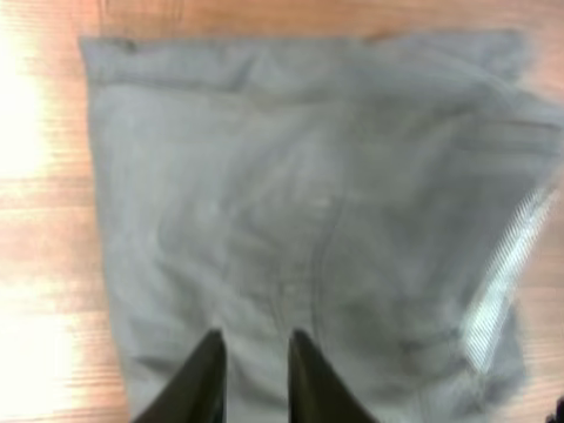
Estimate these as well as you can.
Let me know the depth of the surface at <233, 86>.
1. 20.4 centimetres
2. 39.6 centimetres
1.
Let me know the depth of the surface at <161, 187>.
1. 20.6 centimetres
2. 2.5 centimetres
3. 10.2 centimetres
4. 5.1 centimetres
1.
Let me know the depth of the surface at <74, 37>.
1. 17.8 centimetres
2. 4.7 centimetres
3. 9.1 centimetres
1.
